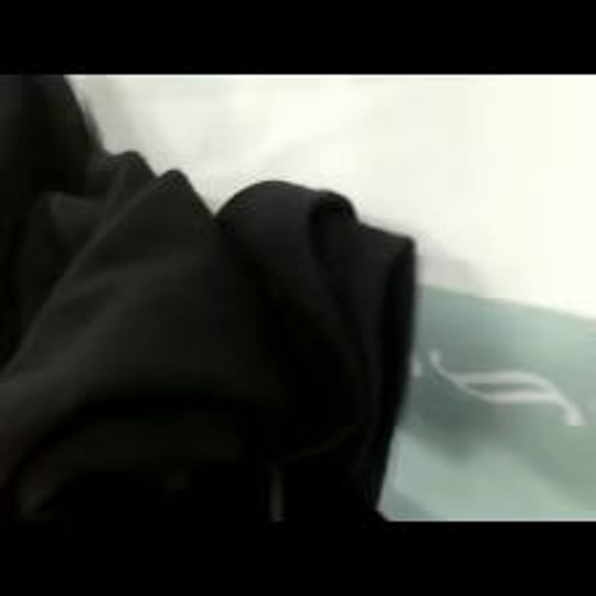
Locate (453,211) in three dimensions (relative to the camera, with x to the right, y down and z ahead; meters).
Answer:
(0.039, -0.024, 0.123)

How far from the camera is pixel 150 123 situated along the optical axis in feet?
0.648

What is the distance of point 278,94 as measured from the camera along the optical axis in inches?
5.86

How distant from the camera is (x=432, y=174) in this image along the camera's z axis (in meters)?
0.124

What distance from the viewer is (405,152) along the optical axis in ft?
0.416

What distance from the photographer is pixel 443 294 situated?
0.133 meters

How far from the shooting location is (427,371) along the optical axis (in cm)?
14.6

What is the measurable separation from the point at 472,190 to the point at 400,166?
0.057 ft

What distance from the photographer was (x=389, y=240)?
0.140 metres

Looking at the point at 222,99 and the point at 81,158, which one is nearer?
the point at 222,99

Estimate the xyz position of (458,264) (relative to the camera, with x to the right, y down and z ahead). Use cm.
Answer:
(4.2, -1.4, 12.7)

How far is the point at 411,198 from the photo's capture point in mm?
130

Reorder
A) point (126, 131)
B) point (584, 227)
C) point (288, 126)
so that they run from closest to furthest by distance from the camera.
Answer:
point (584, 227)
point (288, 126)
point (126, 131)

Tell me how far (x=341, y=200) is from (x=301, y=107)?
24 millimetres

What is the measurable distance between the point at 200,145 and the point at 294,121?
0.042 meters

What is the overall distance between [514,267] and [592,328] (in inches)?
0.69

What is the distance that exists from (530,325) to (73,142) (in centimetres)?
18.2

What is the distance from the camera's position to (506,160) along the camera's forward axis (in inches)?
4.36

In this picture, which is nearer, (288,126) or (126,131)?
(288,126)

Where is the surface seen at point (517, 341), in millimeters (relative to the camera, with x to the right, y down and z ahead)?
(52, 2, 124)

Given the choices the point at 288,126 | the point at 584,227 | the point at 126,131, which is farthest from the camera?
the point at 126,131

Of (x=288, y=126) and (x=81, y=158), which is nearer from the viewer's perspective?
(x=288, y=126)

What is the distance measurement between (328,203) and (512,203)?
47mm
